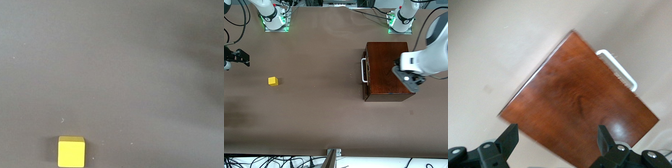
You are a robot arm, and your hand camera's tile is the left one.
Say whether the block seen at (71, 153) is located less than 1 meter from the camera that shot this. yes
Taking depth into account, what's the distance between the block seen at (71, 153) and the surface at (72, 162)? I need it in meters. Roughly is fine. I'd say 0.02 meters.
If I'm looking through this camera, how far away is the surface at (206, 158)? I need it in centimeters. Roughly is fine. The camera is 59 centimeters from the surface at (206, 158).
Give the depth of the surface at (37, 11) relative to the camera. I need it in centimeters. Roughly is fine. The surface at (37, 11) sits about 54 centimeters away.
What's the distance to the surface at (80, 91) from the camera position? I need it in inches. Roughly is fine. The depth is 22 inches.
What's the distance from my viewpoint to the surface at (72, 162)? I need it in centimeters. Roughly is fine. Somewhere near 51 centimeters.
